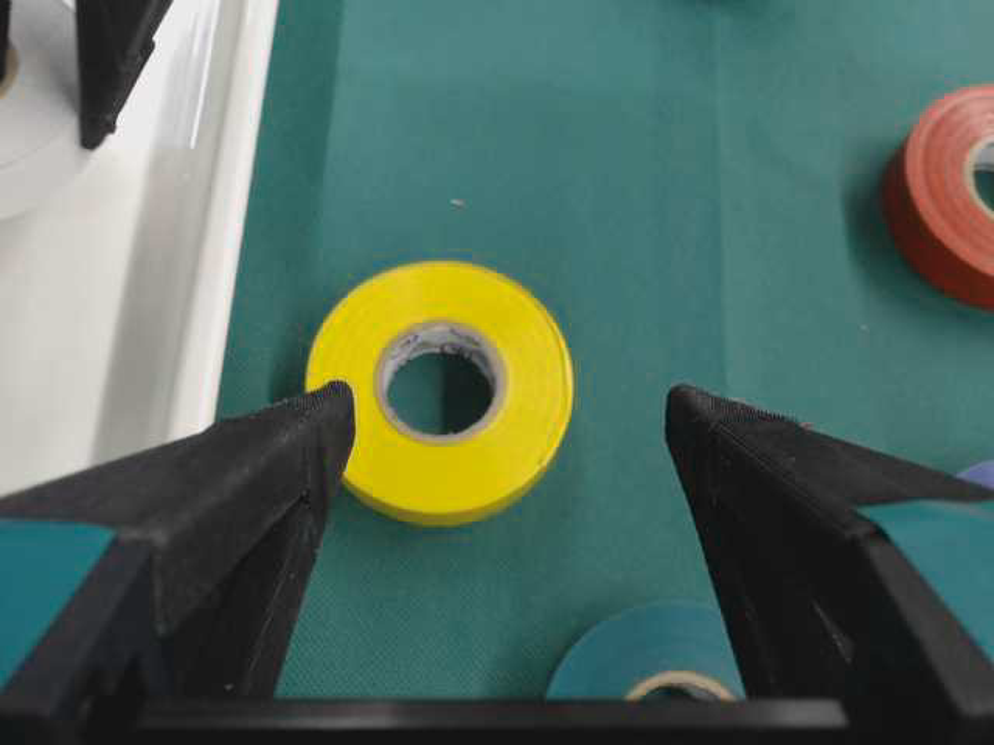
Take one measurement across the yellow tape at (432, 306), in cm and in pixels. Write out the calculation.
Real size ~ 7.4 cm
Opposite edges: (396, 269), (496, 510)
Size in pixels = sqrt((496 - 396)**2 + (510 - 269)**2) = 261 px
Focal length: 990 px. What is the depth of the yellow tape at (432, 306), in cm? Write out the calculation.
Depth = focal length * real size / size in pixels = 990 * 7.4 / 261 = 28.1 cm
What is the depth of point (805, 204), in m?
0.323
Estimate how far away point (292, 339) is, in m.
0.293
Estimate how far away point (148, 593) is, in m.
0.091
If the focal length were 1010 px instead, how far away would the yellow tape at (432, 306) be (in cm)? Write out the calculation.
Depth = focal length * real size / size in pixels = 1010 * 7.4 / 261 = 28.6 cm
